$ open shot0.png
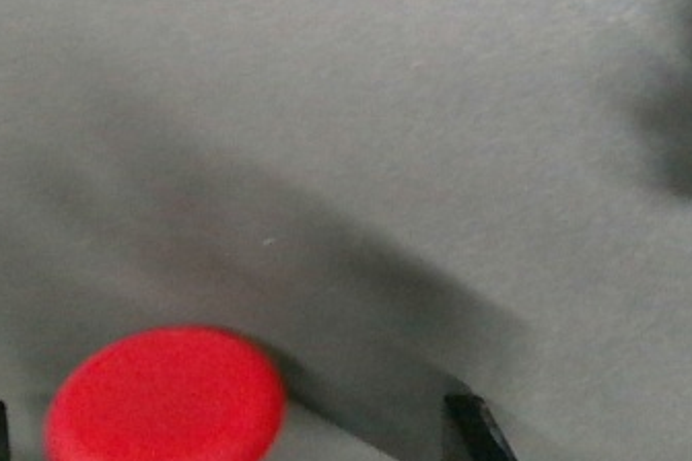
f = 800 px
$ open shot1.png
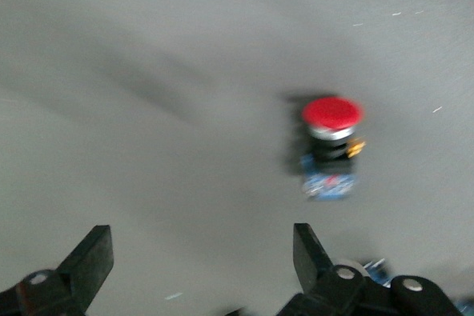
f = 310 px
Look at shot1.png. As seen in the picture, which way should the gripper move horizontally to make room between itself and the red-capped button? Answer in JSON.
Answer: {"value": "left"}
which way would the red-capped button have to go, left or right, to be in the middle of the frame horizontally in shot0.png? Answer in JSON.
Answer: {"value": "right"}
